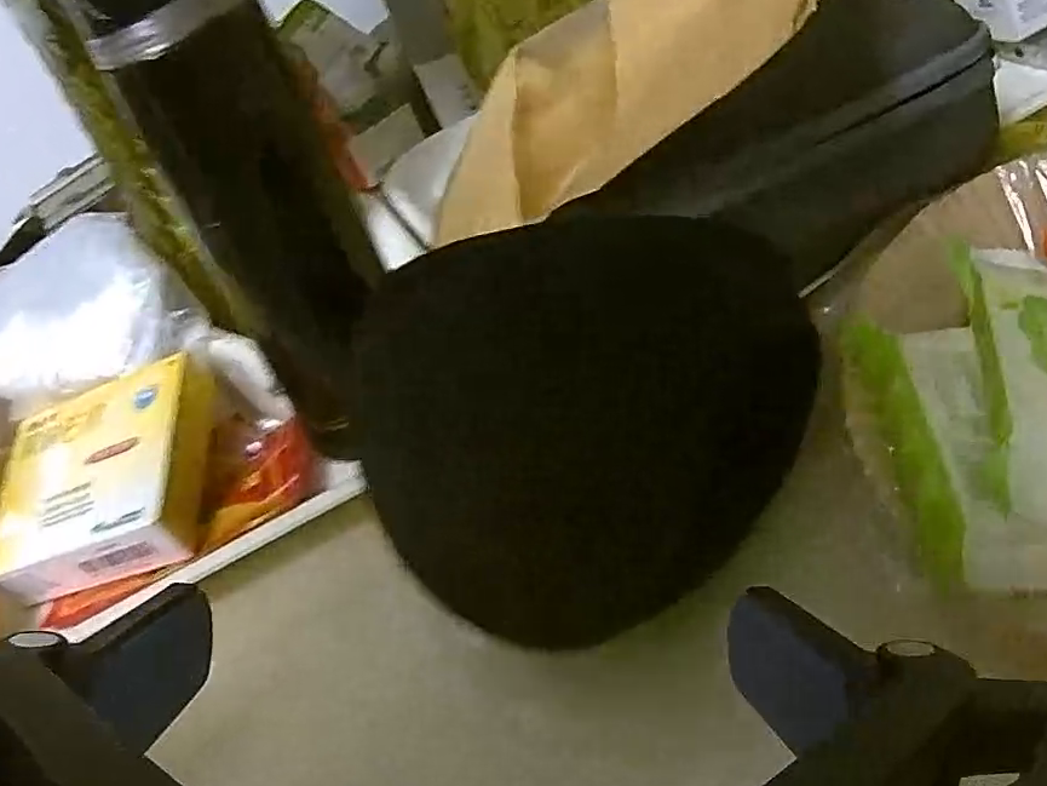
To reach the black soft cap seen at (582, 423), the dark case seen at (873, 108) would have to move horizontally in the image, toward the left.
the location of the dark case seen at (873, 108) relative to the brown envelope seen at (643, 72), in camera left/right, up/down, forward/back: 3.4 inches right, 0.3 inches down and 0.1 inches back
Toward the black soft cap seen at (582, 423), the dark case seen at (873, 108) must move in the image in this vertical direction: down.
